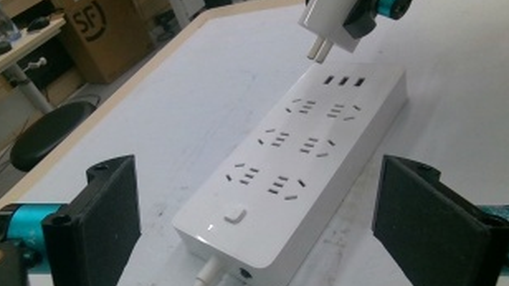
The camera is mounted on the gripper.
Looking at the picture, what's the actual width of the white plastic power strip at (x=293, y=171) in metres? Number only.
0.089
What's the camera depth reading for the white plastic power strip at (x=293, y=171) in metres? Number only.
0.246
